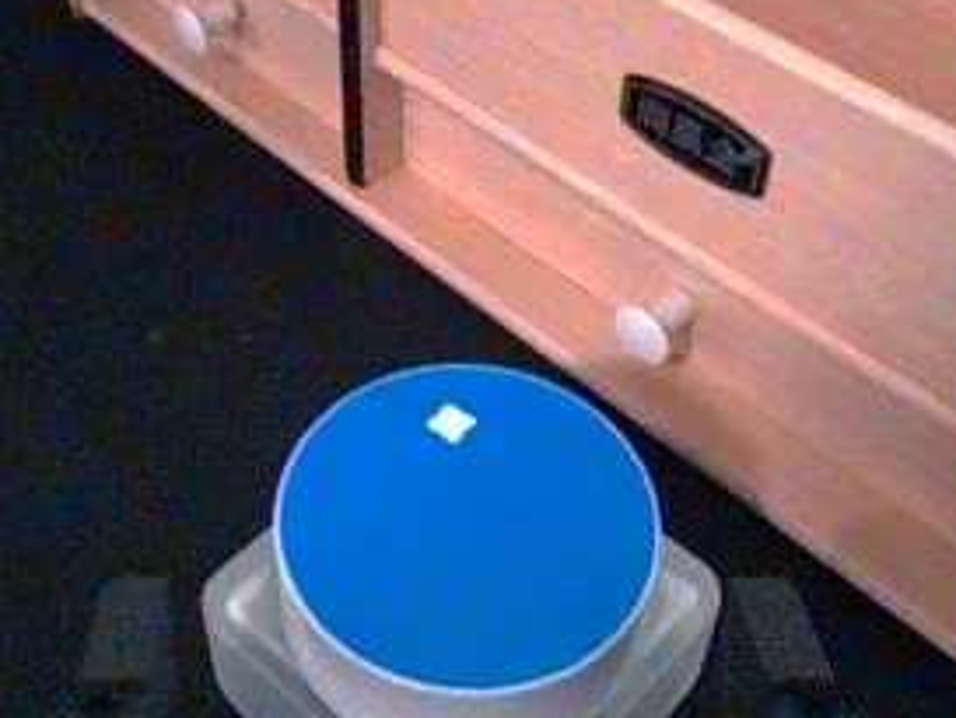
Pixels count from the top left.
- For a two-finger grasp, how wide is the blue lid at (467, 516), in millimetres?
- I'd put it at 52 mm.
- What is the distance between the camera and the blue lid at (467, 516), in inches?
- Depth: 7.5 in.
